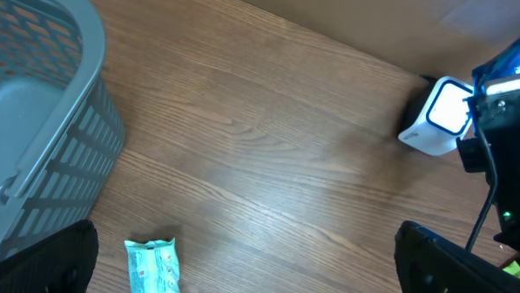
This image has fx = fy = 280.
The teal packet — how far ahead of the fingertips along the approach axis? ~0.213 metres
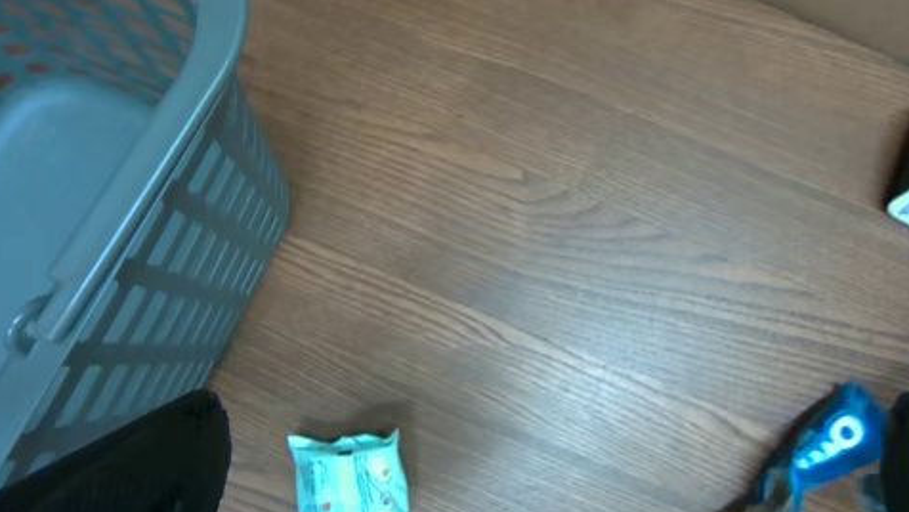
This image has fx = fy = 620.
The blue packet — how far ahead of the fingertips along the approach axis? ~0.267 metres
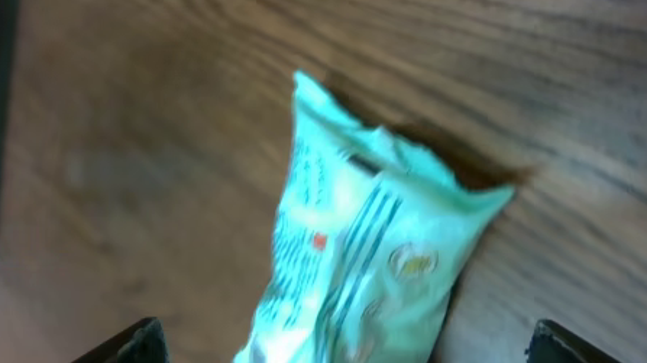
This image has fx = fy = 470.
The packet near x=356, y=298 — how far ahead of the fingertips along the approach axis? ~0.042 metres
